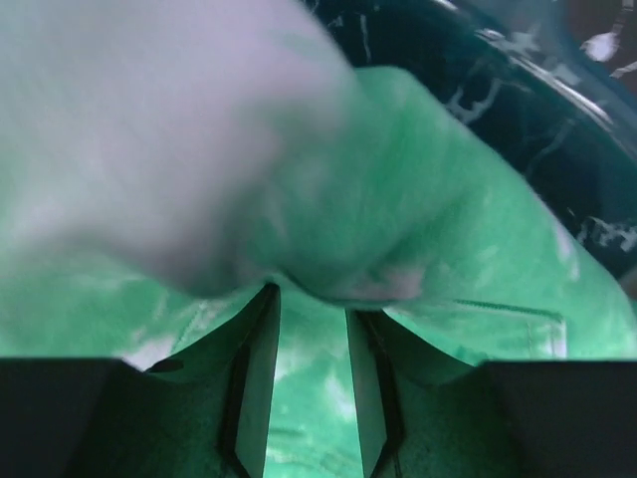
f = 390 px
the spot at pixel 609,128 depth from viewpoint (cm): 18.0
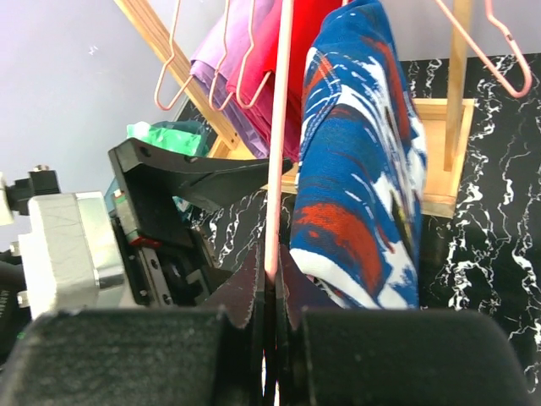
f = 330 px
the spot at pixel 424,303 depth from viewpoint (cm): 54.8
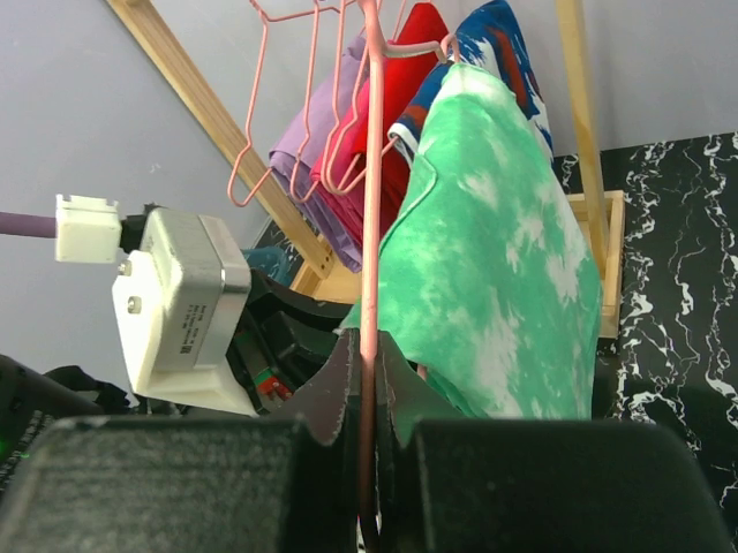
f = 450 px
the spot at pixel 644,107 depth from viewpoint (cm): 75.6
